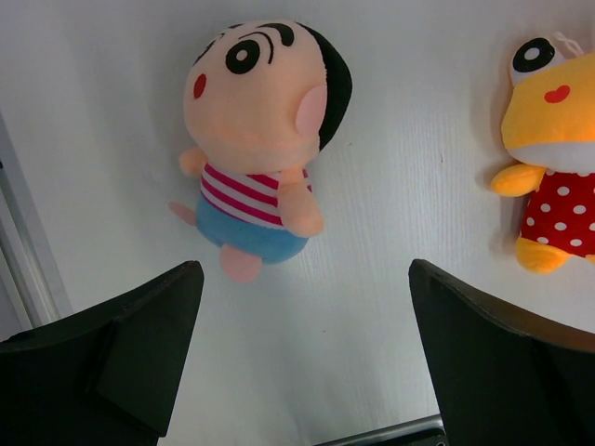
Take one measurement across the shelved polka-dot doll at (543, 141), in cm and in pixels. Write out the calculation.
Real span ≈ 19.8 cm
Endpoints: (543, 38), (543, 272)
Span in pixels = 272 - 38 = 234 px
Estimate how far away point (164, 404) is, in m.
0.111
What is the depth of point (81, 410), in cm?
7.1
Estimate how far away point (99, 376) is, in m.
0.076
